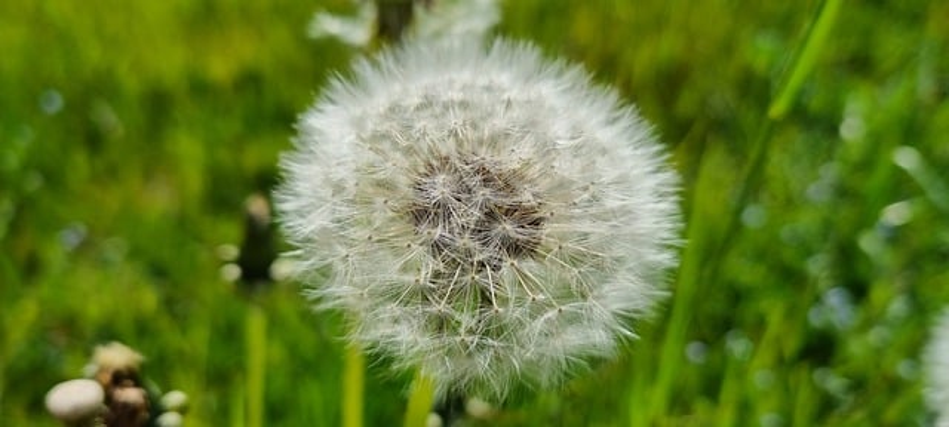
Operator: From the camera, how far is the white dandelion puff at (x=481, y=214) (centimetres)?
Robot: Depth: 20.5 cm.
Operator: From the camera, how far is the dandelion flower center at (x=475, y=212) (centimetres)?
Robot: Depth: 20.4 cm.
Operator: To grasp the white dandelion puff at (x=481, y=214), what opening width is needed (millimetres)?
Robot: Somewhere near 46 mm.
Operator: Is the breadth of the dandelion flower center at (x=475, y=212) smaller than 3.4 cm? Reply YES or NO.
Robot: YES.
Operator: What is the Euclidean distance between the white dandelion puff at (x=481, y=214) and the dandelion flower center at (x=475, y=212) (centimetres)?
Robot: About 0.1 cm, straight-line.
